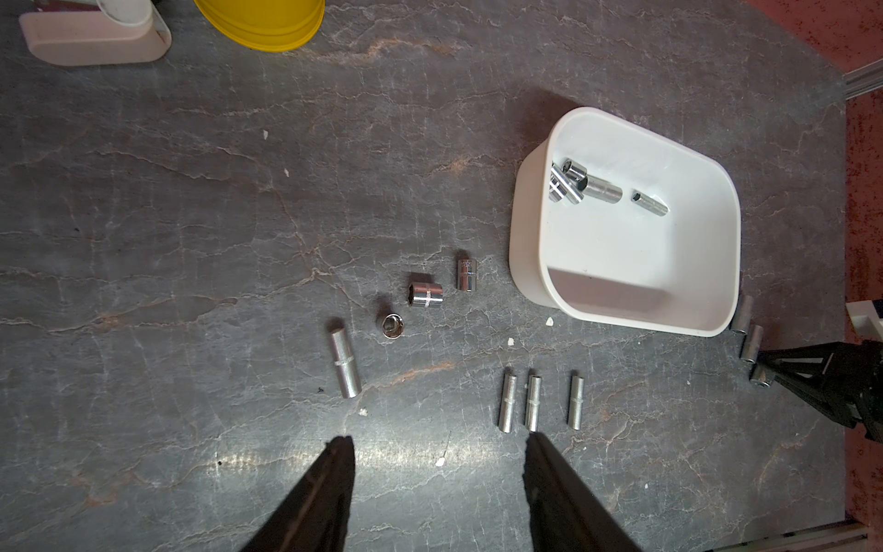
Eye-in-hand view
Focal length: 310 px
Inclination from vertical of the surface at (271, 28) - 0°
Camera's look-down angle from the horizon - 69°
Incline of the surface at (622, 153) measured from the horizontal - 85°
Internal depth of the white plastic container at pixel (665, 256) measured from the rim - 6.3cm
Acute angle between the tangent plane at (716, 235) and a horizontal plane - 89°
